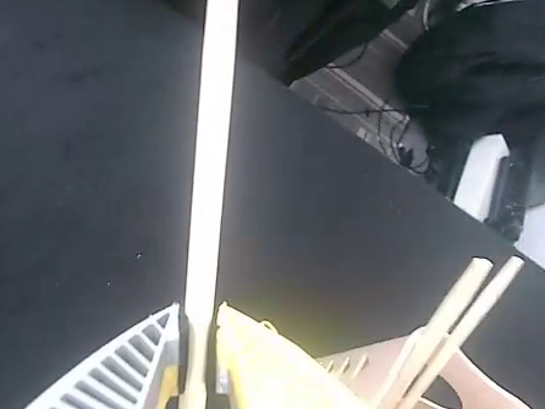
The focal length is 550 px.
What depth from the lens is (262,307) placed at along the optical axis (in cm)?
38.8

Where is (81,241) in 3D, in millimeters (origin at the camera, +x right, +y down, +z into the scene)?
(-122, 23, 350)

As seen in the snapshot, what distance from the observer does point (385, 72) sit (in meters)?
1.42

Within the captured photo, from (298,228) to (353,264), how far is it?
0.05 metres

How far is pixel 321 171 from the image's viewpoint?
0.45 metres

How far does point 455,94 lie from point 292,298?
102.2 centimetres

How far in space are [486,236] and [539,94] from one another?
31.52 inches

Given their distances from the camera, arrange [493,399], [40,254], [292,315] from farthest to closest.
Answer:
[292,315] → [40,254] → [493,399]

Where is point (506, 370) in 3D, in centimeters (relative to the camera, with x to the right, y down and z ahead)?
(18.9, 13.5, 45.5)

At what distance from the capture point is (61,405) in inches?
3.56

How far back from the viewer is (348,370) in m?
0.29

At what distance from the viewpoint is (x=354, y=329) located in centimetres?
41.2

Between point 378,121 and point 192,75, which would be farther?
point 378,121

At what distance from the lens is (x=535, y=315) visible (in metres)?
0.49

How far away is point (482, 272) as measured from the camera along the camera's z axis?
0.23 m

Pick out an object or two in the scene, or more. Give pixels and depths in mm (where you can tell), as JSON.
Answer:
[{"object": "basket", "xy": [490, 399], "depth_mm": 271}, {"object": "single chopstick", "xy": [212, 164]}]

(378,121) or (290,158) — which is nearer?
(290,158)

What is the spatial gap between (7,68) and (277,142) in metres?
0.20
